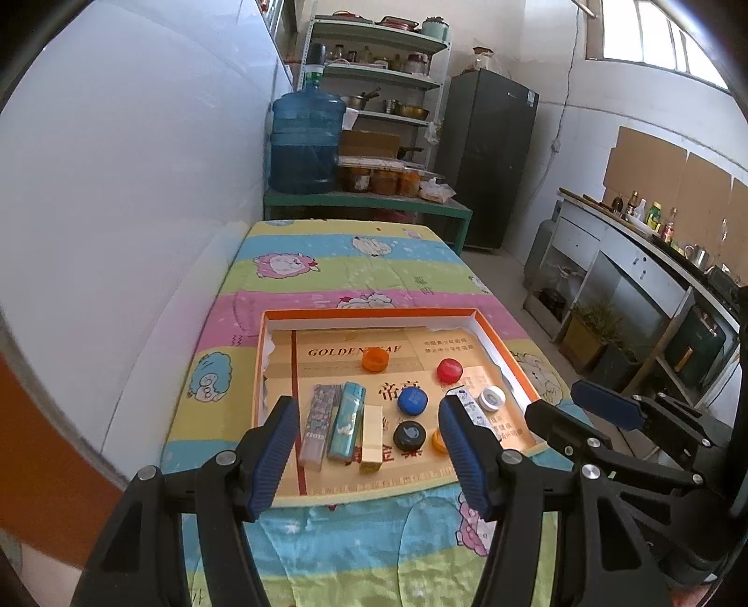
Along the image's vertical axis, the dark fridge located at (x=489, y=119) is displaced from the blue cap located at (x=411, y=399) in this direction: up.
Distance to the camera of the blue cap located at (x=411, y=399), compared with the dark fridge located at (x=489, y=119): closer.
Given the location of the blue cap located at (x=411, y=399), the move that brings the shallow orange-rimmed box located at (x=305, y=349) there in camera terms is 119 mm right, 46 mm down and 58 mm back.
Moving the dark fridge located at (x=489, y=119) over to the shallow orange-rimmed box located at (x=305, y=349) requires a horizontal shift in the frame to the left.
